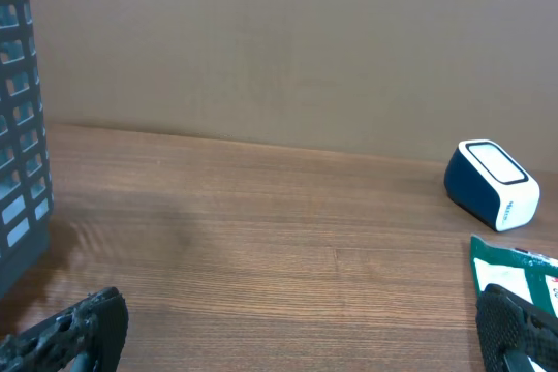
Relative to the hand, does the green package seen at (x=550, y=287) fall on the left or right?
Right, no doubt.

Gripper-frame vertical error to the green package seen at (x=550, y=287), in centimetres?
You'd move 17.9 cm down.

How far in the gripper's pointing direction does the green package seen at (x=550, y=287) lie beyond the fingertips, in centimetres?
Around 19.9 cm forward.

